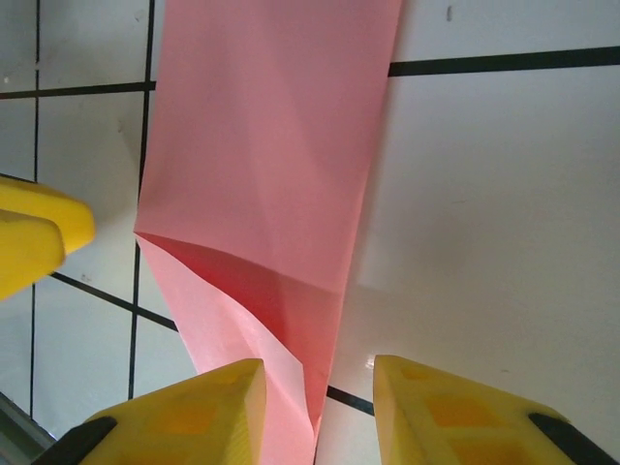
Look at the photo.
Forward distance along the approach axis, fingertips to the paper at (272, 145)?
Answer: Roughly 0.06 meters ahead of the tips.
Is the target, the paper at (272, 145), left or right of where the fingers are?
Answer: That's left.
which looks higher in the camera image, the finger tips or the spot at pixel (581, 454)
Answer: The finger tips are higher in the camera image.
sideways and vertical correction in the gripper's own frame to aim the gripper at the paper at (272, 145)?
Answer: Move 0.01 meters to the left and 0.04 meters up.
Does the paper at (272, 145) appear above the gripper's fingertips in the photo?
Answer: Yes.
